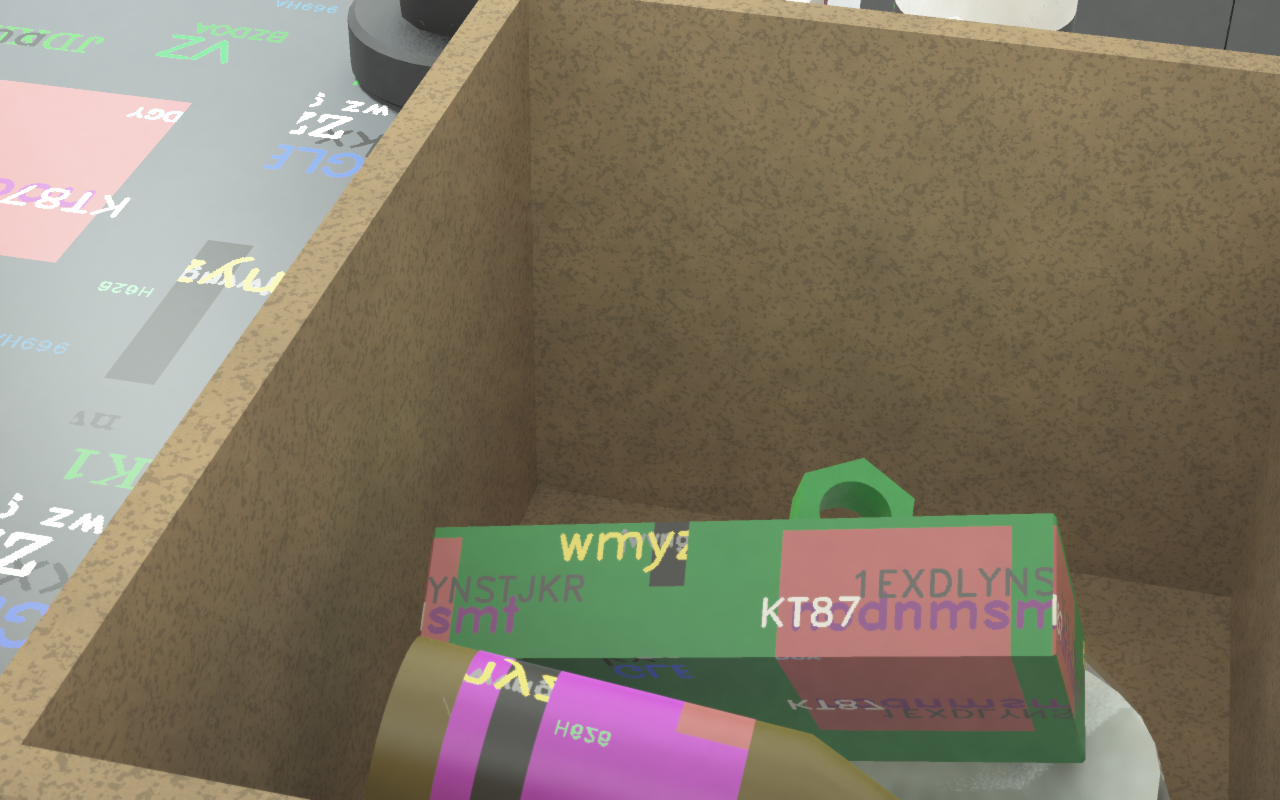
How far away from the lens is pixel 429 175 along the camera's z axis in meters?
0.637

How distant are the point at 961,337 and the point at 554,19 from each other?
0.185 meters

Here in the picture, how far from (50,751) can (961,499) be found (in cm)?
44.9

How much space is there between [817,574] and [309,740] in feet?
0.543

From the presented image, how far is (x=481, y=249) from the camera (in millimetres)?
708

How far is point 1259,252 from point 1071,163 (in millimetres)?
71

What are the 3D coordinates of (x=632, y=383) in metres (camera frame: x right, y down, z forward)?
(-0.003, -0.006, 0.803)

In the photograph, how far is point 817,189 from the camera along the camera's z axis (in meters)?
0.736

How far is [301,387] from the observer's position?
21.77 inches

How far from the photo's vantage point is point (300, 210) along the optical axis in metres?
1.025

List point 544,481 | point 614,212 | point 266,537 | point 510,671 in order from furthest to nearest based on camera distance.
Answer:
point 544,481
point 614,212
point 266,537
point 510,671

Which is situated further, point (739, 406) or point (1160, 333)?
point (739, 406)

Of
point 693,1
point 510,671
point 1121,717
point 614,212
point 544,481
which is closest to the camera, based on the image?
point 510,671

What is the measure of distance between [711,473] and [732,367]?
5.2 centimetres

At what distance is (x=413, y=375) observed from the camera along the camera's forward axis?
652 mm

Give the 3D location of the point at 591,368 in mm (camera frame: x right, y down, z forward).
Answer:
(-19, -12, 803)

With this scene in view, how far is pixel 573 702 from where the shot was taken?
19.09 inches

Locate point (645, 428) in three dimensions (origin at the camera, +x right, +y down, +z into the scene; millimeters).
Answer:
(2, 11, 814)

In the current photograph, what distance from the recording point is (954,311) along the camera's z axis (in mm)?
751

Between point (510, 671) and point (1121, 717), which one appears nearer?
point (510, 671)

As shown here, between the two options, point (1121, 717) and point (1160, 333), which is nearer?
point (1121, 717)

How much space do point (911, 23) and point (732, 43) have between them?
6.1cm

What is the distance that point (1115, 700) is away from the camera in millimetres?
598
